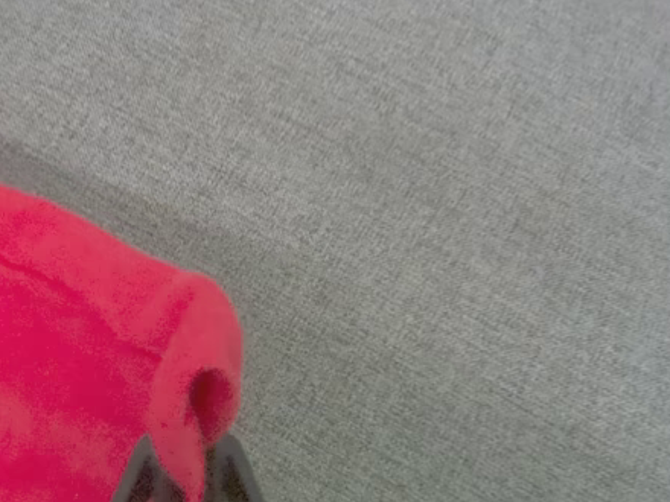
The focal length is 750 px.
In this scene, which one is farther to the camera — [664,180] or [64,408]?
[664,180]

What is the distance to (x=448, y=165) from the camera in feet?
0.688

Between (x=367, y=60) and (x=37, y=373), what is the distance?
0.404 ft

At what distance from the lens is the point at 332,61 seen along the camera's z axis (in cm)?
21.5

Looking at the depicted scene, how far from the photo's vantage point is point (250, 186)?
7.62 inches

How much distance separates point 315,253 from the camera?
19.1cm

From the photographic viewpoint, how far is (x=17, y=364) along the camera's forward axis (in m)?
0.162

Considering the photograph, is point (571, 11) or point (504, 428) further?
point (571, 11)

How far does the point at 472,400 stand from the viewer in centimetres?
18.6

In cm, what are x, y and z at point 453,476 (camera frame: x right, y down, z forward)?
(2.7, 5.2, 17.8)

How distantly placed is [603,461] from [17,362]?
13.9 centimetres

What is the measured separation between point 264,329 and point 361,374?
0.083 ft

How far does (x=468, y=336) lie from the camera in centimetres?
19.2

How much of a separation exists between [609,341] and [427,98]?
3.08 inches

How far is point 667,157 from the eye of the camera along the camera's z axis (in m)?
0.228

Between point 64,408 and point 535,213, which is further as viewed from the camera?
point 535,213

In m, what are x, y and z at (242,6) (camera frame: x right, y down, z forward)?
(-0.026, -0.068, 0.216)

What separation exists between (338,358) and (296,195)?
0.043 meters

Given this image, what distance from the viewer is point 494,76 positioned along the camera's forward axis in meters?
0.226

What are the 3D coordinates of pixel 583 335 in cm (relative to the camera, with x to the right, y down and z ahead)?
(5.9, 2.1, 19.9)

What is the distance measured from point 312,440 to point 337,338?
25 mm
